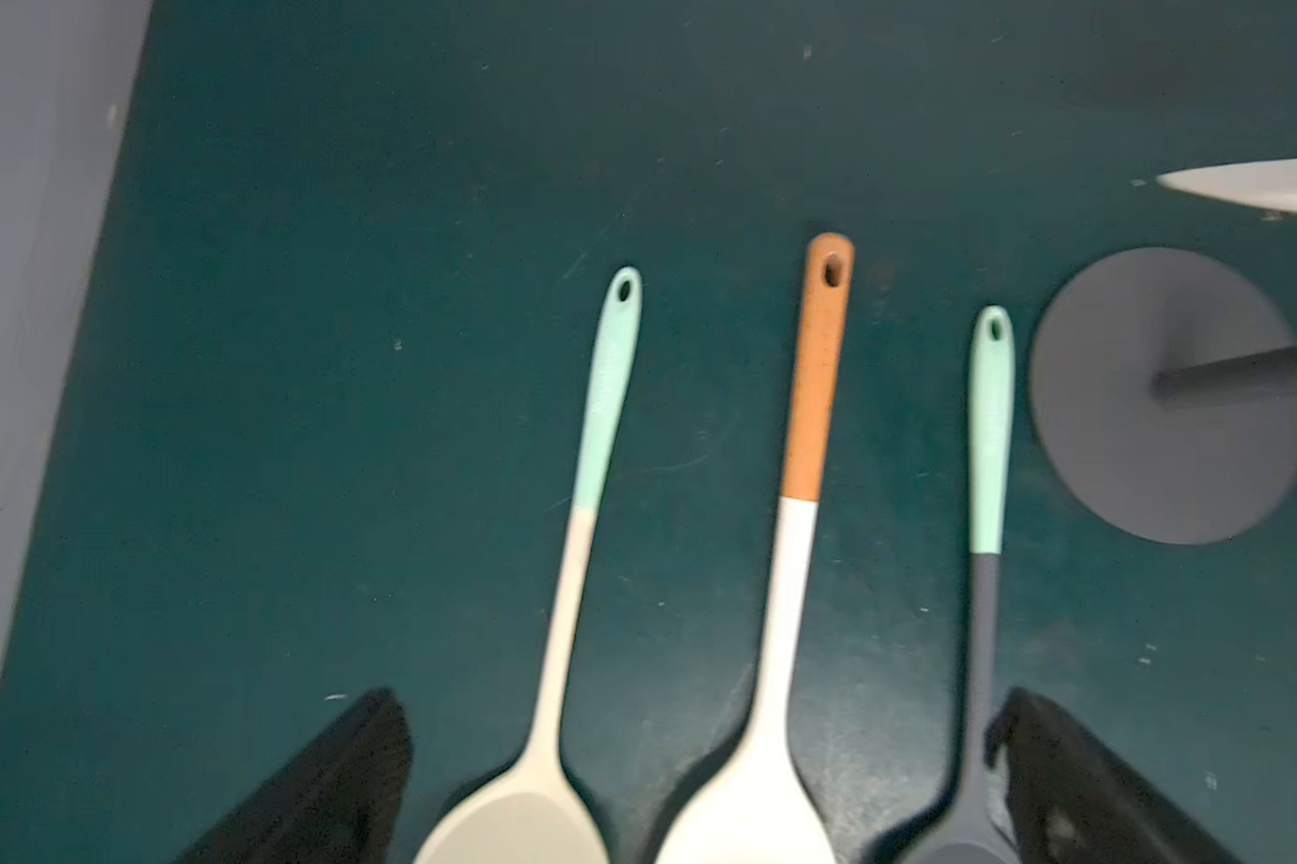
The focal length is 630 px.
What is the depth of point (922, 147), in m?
0.335
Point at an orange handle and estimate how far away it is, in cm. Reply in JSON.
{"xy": [829, 253], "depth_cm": 31.1}
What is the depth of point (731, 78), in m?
0.340
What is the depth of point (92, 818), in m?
0.294
